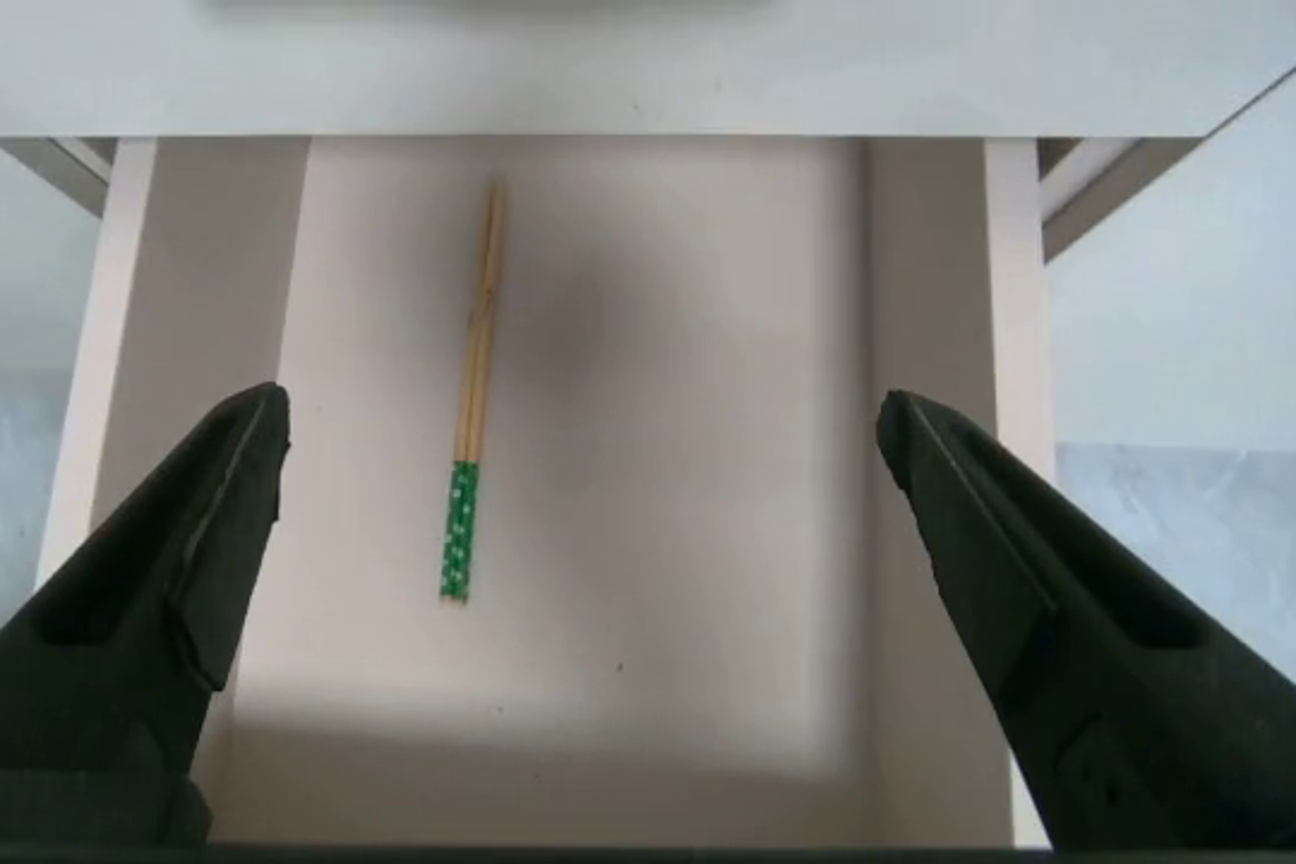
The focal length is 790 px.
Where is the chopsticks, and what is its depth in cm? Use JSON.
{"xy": [474, 397], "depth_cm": 40.9}
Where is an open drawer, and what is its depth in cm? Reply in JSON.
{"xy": [728, 601], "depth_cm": 38.1}
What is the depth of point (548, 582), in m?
0.39
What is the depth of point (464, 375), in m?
0.41
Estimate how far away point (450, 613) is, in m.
0.40
